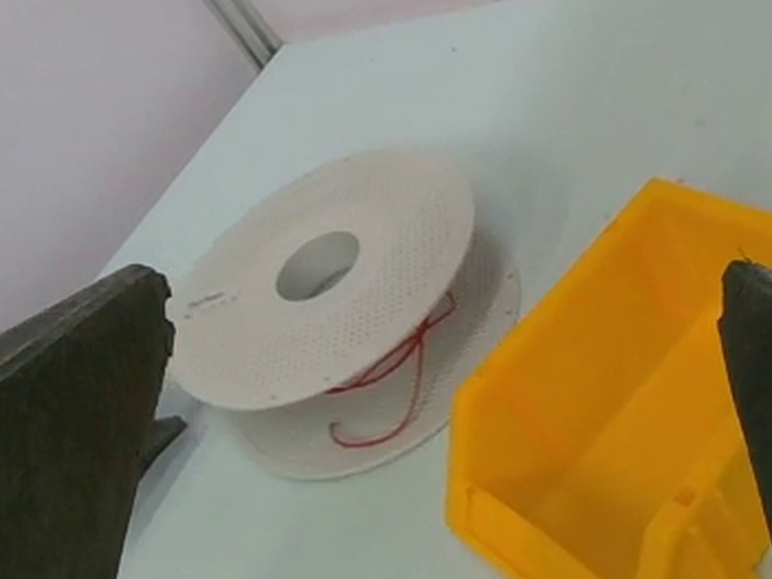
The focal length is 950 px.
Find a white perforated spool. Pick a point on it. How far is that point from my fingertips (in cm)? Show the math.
Where the fingertips would meet: pixel (442, 286), depth ≈ 14.9 cm
White perforated spool: pixel (284, 437), depth ≈ 55.0 cm
Forward = object depth − fingertip depth = 55.0 − 14.9 = 40.1 cm
Right of the fingertips ≈ -9.3 cm
Down from the fingertips ≈ 13.4 cm
Total distance = √(forward² + right² + down²) = √(40.1² + (-9.3)² + 13.4²) = 43.3 cm
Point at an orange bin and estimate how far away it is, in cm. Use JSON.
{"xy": [603, 498], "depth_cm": 41.9}
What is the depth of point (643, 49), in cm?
67.7
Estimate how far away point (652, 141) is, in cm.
59.5
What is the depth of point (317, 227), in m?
0.578
